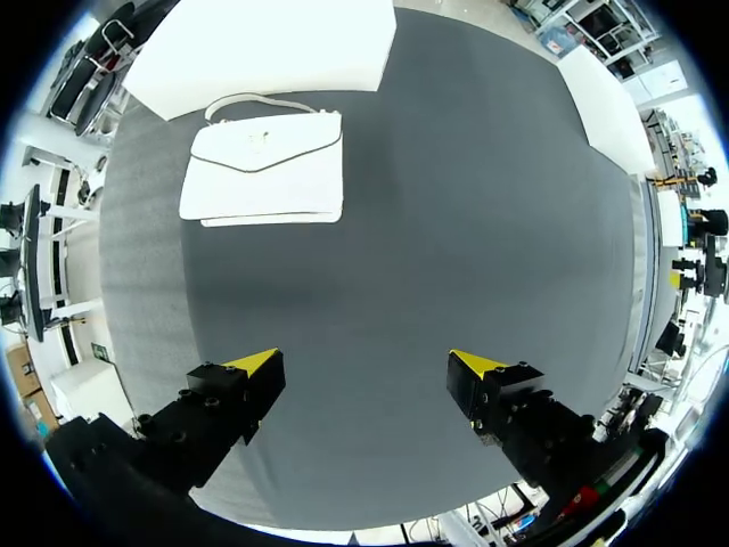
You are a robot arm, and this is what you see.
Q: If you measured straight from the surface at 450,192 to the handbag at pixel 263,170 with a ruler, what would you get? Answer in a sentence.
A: It's about 253 mm.
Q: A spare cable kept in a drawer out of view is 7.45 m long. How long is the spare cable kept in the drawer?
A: The spare cable is 7.45 m long.
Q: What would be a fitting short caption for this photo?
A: White handbag on a grey robot workspace
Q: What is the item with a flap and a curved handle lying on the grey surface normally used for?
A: It is normally used for carrying small personal belongings.
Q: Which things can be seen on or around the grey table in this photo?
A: A white handbag, white box-like objects, two black gripper arms with yellow tips, and some chairs and equipment in the background.
